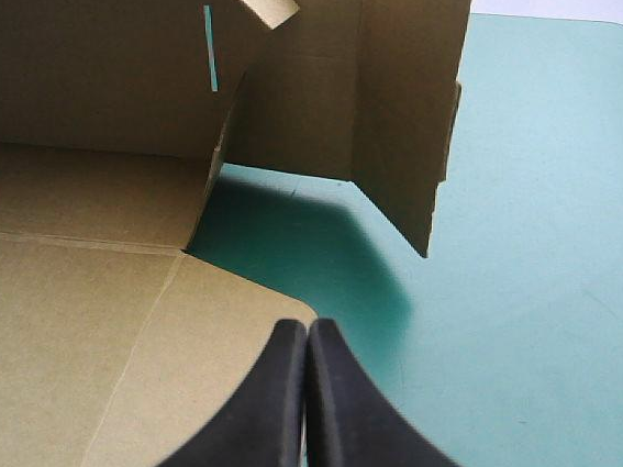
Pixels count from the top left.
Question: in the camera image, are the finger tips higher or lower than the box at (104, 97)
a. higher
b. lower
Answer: b

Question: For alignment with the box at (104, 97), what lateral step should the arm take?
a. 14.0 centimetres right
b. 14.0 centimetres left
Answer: b

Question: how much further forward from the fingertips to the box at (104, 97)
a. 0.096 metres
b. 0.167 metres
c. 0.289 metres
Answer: c

